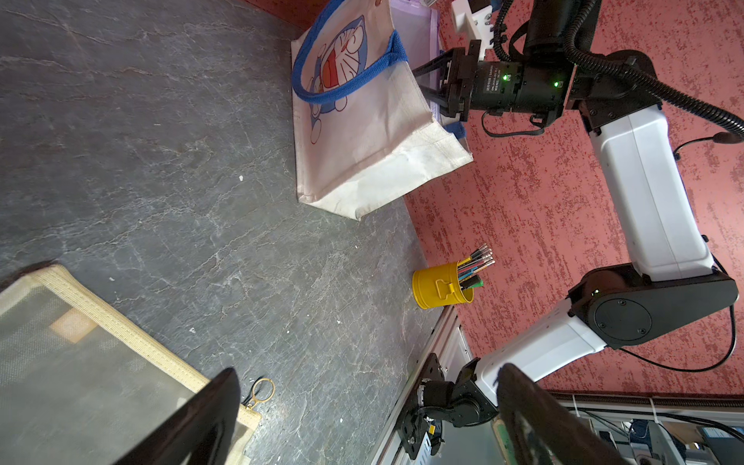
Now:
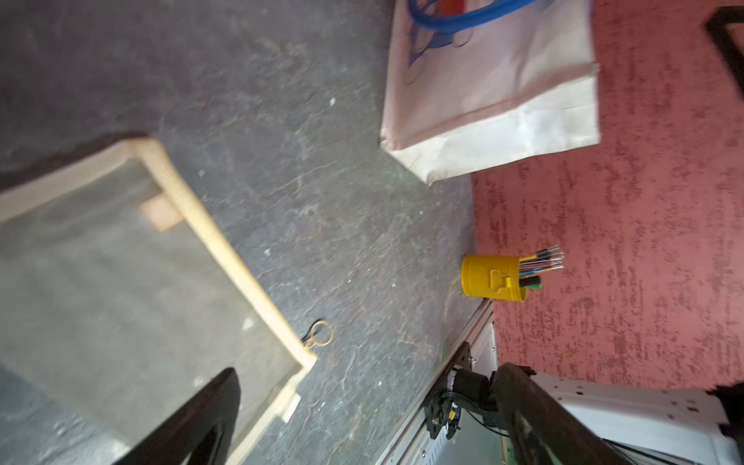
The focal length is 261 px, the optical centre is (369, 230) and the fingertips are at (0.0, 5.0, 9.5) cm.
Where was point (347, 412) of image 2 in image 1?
[308, 459]
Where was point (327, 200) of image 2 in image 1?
[250, 265]
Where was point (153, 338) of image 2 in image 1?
[79, 444]
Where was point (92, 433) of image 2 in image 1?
out of view
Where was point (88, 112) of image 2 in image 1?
out of view
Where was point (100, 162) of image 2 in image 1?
[3, 300]
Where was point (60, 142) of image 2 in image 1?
out of view
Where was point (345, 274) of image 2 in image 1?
[282, 326]
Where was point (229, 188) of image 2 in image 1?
[143, 284]
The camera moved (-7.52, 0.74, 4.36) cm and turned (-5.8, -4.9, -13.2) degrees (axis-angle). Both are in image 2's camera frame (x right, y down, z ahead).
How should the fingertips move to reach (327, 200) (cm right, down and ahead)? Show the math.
Match in image 1: (250, 265)
Lens distortion: small
Without the rotation = (250, 265) rotated by (5.8, 4.9, 13.2) degrees = (275, 213)
Parallax in x = 275 - 327 = -52 px
Pixels from centre = 275 - 369 = -94 px
Depth = (focal length * move right - pixels from centre * move ahead) / parallax = (261 * (-7.52) - (-94) * 4.36) / (-52) = (-1962.72 - (-409.84)) / (-52) = -1552.88 / (-52) = 29.9 cm
Right of the camera ≈ -4.8 cm
Down from the camera ≈ -3.2 cm
Offset = (right, down, depth) - fingertips = (-4.8, -3.2, 29.9) - (0.0, 5.0, 9.5) = (-4.8, -8.2, 20.4) cm
Would closing now pinch that exact spot? no
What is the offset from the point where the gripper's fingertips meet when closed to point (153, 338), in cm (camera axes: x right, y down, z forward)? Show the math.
Match in image 1: (79, 444)
Lens distortion: small
Without the rotation = (79, 444) rotated by (5.8, 4.9, 13.2) degrees = (107, 330)
Parallax in x = 107 - 153 = -46 px
Pixels from centre = 107 - 369 = -262 px
Depth = (focal length * move right - pixels from centre * move ahead) / parallax = (261 * (-7.52) - (-262) * 4.36) / (-46) = (-1962.72 - (-1142.32)) / (-46) = -820.4 / (-46) = 17.8 cm
Right of the camera ≈ -14.8 cm
Down from the camera ≈ 6.9 cm
Offset = (right, down, depth) - fingertips = (-14.8, 6.9, 17.8) - (0.0, 5.0, 9.5) = (-14.8, 1.9, 8.3) cm
Would closing now pinch that exact spot? no
